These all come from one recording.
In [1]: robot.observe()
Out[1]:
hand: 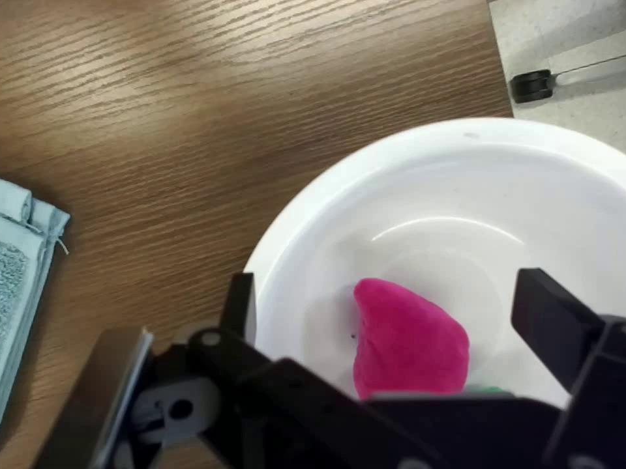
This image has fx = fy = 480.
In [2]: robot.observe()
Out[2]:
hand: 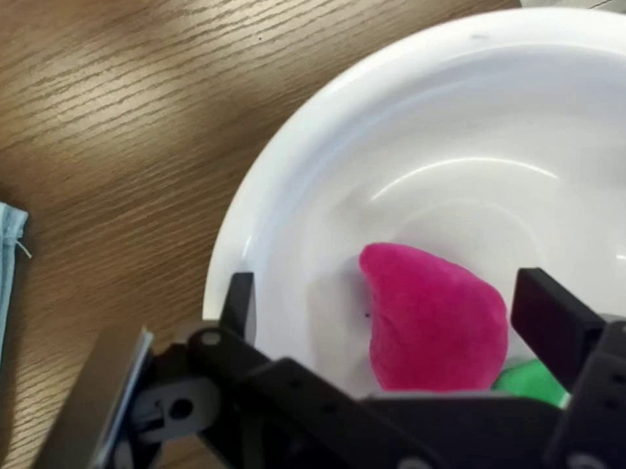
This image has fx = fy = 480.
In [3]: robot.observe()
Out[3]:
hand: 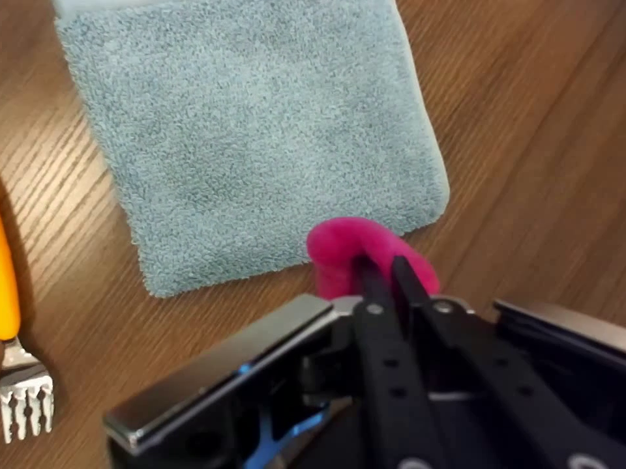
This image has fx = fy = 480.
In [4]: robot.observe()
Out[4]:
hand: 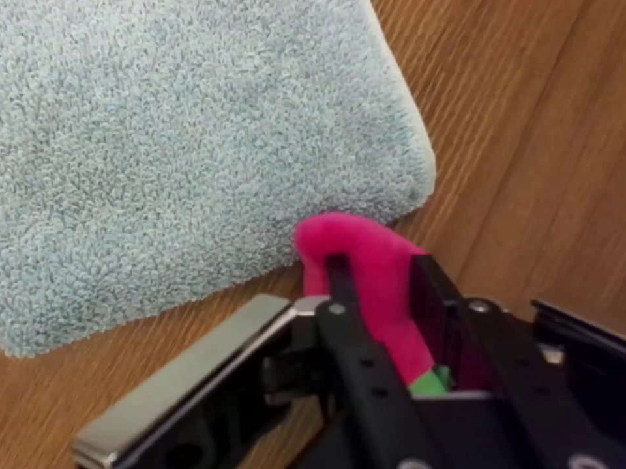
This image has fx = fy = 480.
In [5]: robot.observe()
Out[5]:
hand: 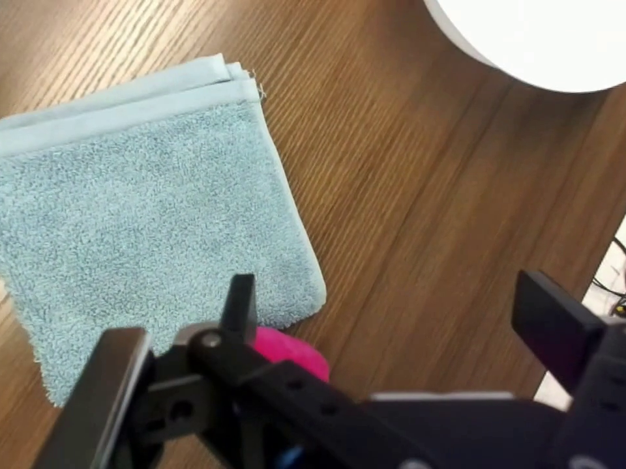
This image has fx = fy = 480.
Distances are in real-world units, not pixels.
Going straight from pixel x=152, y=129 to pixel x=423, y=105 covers 186 mm.
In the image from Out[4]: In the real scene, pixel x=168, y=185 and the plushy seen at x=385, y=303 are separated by 87 mm, point to point.
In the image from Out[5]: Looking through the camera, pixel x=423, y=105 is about 342 mm away.
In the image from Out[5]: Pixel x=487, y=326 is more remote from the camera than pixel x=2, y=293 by 82 mm.
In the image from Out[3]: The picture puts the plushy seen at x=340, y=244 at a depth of 184 mm.
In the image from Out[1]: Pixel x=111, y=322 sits 273 mm from the camera.
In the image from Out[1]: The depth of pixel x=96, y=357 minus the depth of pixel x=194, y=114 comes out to -149 mm.
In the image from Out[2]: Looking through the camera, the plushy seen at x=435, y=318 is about 178 mm away.
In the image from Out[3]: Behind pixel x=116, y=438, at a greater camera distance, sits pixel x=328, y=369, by 41 mm.
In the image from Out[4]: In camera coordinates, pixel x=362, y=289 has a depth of 167 mm.
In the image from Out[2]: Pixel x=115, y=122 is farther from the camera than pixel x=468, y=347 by 46 mm.
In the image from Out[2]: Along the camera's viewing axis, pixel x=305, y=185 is 174 mm out.
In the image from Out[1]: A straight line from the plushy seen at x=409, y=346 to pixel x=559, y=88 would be 834 mm long.
